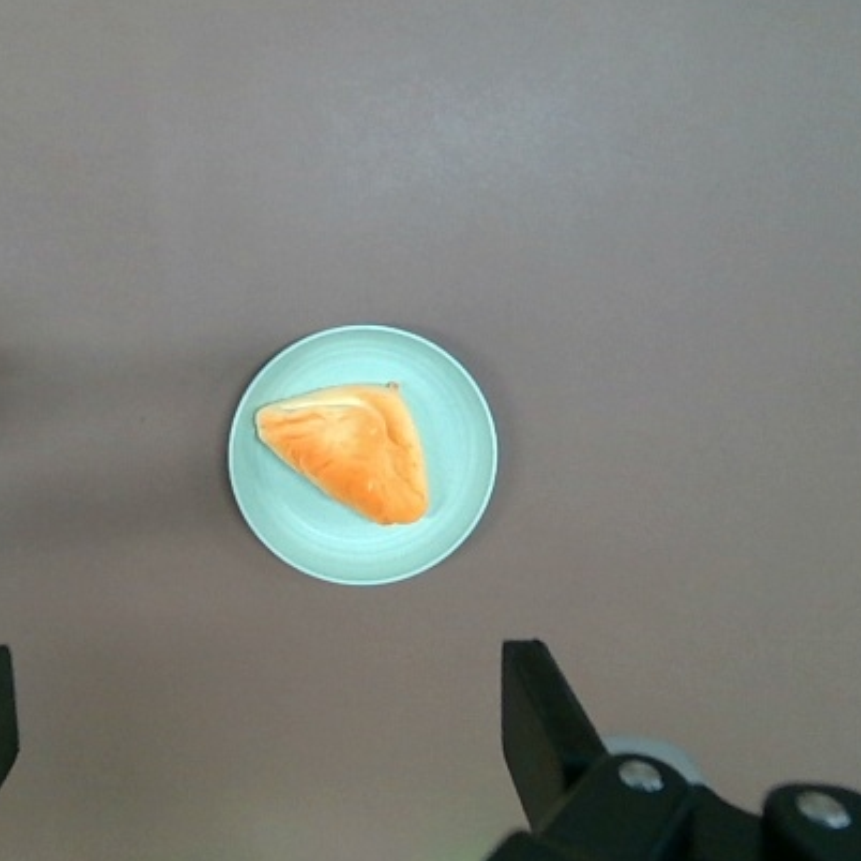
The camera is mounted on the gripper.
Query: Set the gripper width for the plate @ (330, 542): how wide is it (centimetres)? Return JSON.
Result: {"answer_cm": 19.8}
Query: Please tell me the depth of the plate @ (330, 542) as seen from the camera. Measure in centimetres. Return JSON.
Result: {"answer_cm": 63.3}
